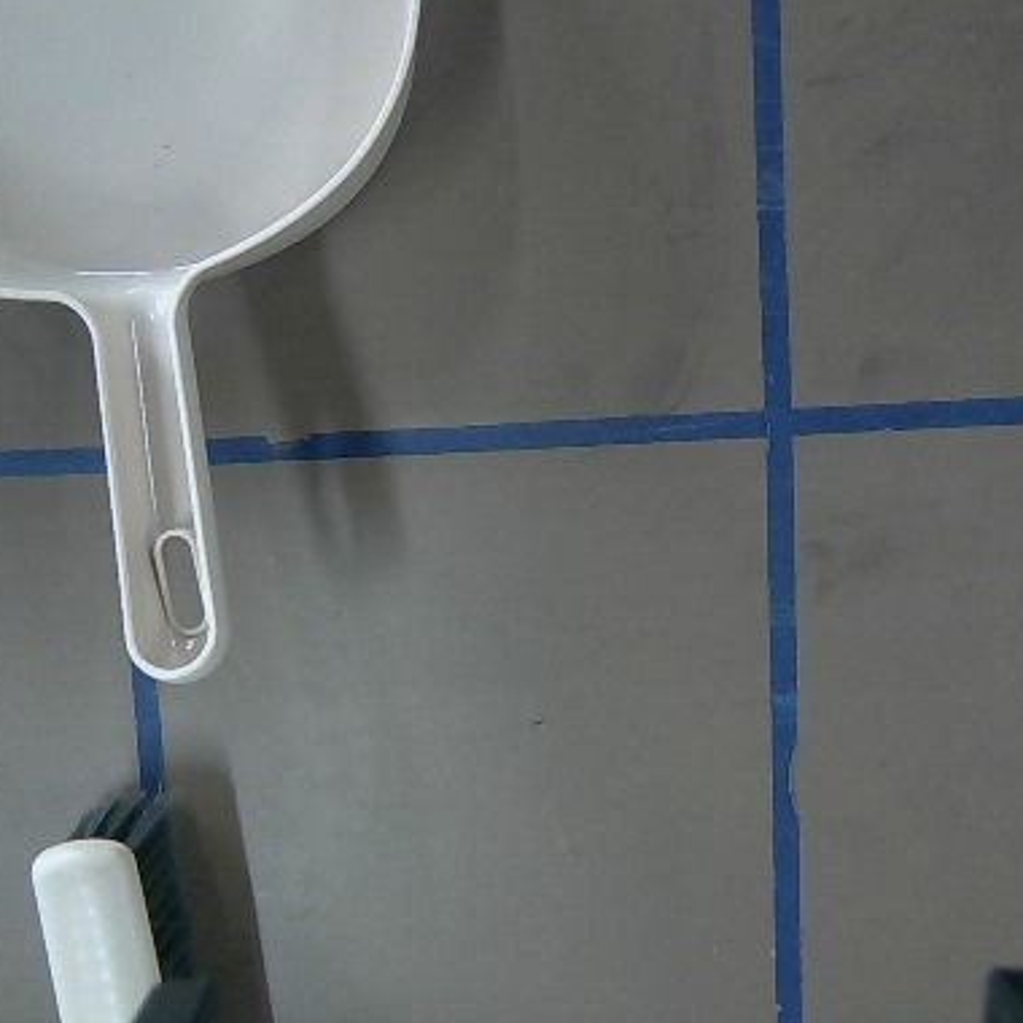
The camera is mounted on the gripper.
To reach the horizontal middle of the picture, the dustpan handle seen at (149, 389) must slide right.
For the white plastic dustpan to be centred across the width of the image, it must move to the right.
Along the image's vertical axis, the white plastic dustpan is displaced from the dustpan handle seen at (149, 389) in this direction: up.
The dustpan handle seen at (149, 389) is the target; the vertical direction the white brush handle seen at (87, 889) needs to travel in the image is up.
